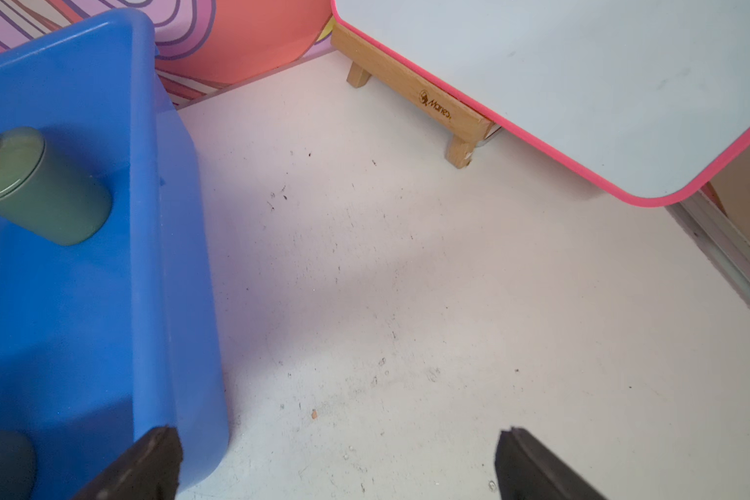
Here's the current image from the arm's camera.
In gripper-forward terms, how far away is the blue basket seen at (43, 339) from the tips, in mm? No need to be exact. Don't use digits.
one hundred ninety millimetres
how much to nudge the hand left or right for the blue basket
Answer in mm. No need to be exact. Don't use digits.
left by two hundred ninety-four millimetres
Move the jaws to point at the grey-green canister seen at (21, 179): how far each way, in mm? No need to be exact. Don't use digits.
left by two hundred ninety millimetres, up by seventeen millimetres
